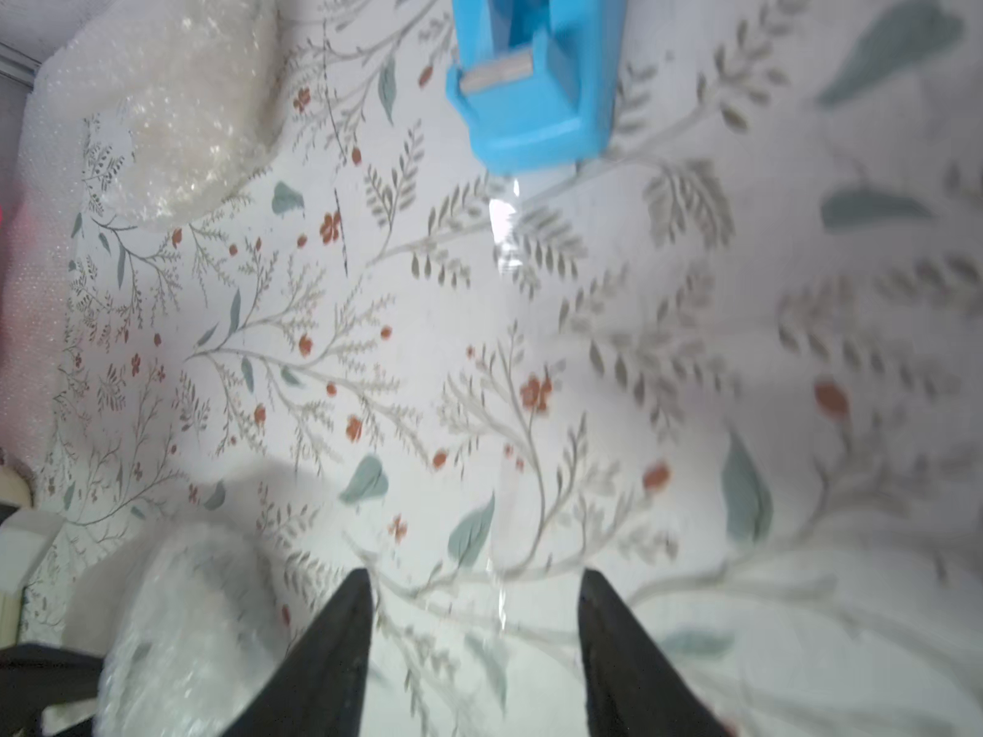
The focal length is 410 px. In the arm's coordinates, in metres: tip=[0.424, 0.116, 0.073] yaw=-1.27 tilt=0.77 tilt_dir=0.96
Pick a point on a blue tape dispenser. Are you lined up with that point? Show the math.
Blue tape dispenser: at (530, 83)
Going straight down, the gripper lands at: (564, 532)
Error right in the image ≈ 0.007 m (measured parallel to the ground, though from here the point appears left of the landing spot)
Error up in the image ≈ 0.131 m
Image right, in the arm's axes = (cos(yaw), sin(yaw)) = (cos(-1.27), sin(-1.27)) = (0.296, -0.955)
Image up, in the arm's axes = (-sin(yaw), cos(yaw)) = (0.955, 0.296)
Move = error right × image right + error up × image up = 0.007 × (0.296, -0.955) + 0.131 × (0.955, 0.296) = (0.127, 0.032) m
New position = tip + move = (0.424, 0.116) + (0.127, 0.032) = (0.551, 0.148) m
Length of the move = √(0.127² + 0.032²) = 0.131 m
Lined up (within 0.02 m)? 0.131 ≥ 0.02, so no
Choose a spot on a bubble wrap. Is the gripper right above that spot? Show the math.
Bubble wrap: at (182, 62)
Going straight down, the gripper lands at: (564, 532)
Error right in the image ≈ -0.194 m
Error up in the image ≈ 0.216 m
Image right, in the arm's axes = (cos(yaw), sin(yaw)) = (cos(-1.27), sin(-1.27)) = (0.296, -0.955)
Image up, in the arm's axes = (-sin(yaw), cos(yaw)) = (0.955, 0.296)
Move = error right × image right + error up × image up = -0.194 × (0.296, -0.955) + 0.216 × (0.955, 0.296) = (0.149, 0.249) m
New position = tip + move = (0.424, 0.116) + (0.149, 0.249) = (0.573, 0.365) m
Length of the move = √(0.149² + 0.249²) = 0.290 m
Lined up (within 0.02 m)? 0.290 ≥ 0.02, so no
